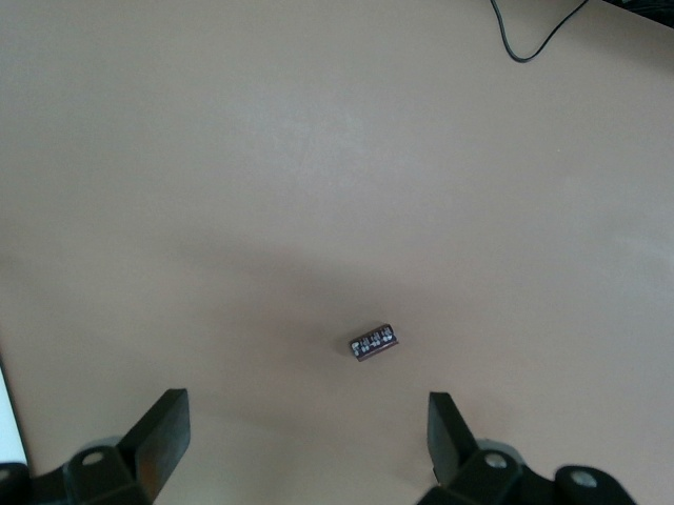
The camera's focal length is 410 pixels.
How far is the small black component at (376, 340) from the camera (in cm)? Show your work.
Real size: about 6.2 cm
Opposite edges: (353, 352), (394, 332)
Size in pixels = sqrt((394 - 353)^2 + (352 - 332)^2) = 46 px
Distance from the camera = focal length * real size / size in pixels = 410 * 6.2 / 46 = 55.3 cm
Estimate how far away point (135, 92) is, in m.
0.52
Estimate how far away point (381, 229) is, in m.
0.56
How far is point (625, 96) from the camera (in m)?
0.55
